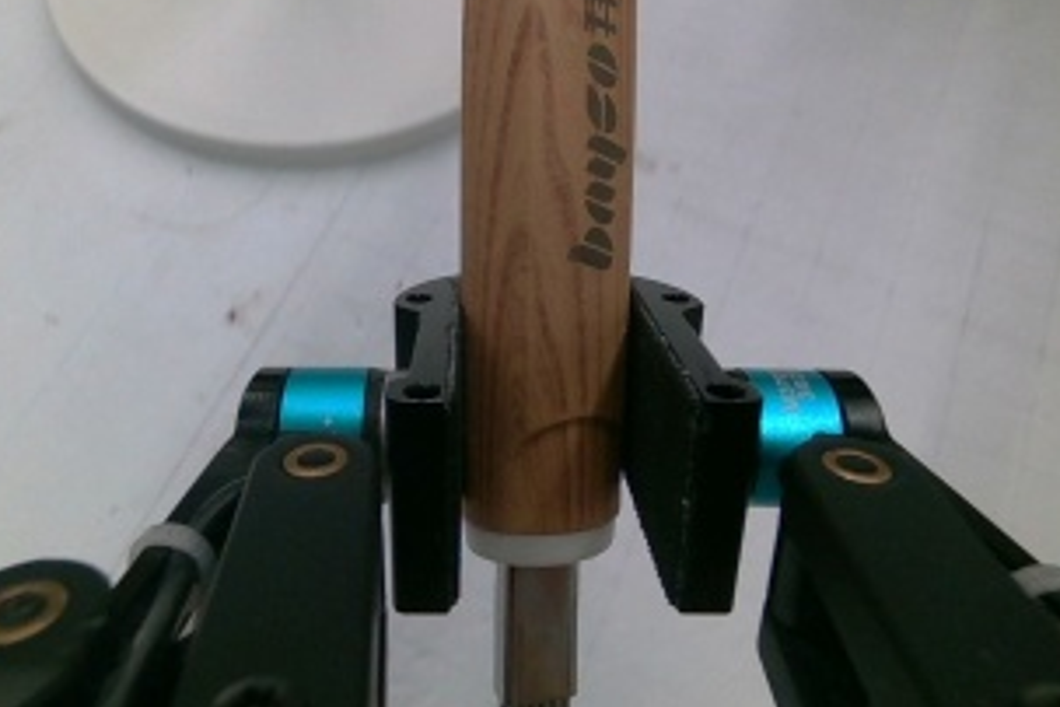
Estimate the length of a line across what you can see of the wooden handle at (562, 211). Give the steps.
Real size ≈ 1.7 cm
Endpoints: (468, 209), (629, 213)
Size in the image = √((629 − 468)² + (213 − 209)²) = 161 px
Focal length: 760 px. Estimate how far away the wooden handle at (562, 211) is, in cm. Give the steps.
Distance from the camera = focal length × real size ÷ size in the image = 760 × 1.7 ÷ 161 = 8.0 cm
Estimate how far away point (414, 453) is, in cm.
6.9
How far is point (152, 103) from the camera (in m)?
0.258
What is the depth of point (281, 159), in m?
0.255
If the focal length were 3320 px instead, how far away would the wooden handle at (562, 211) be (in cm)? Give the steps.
Distance from the camera = focal length × real size ÷ size in the image = 3320 × 1.7 ÷ 161 = 35.1 cm
